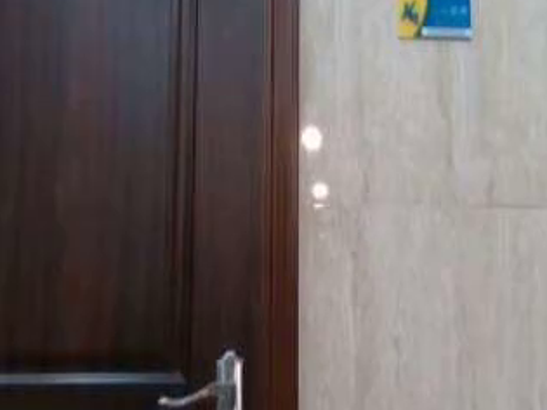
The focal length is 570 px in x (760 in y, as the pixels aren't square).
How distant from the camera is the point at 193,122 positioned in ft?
3.420

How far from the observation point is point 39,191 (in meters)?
1.047

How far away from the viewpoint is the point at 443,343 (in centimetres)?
84.5

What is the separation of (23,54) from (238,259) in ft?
1.530

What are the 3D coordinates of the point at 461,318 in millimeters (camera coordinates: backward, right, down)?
(-849, 296, 133)

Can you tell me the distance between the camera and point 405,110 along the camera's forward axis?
0.915 m

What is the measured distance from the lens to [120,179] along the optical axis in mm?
1039

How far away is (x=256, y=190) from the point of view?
0.918 meters

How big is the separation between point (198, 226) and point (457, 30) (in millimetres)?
506

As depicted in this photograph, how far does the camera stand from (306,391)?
0.853m

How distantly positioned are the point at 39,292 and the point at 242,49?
0.469 metres

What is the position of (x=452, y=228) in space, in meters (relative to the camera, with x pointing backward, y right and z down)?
(-0.874, 0.287, 0.027)

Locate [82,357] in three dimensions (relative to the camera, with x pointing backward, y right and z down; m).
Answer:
(-0.991, -0.316, 0.194)

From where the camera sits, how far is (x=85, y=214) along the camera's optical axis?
3.391 ft

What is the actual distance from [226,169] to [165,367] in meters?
0.276

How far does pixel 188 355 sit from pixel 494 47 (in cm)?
64.5

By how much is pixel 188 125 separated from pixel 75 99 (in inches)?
7.84

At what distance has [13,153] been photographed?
1.062 m
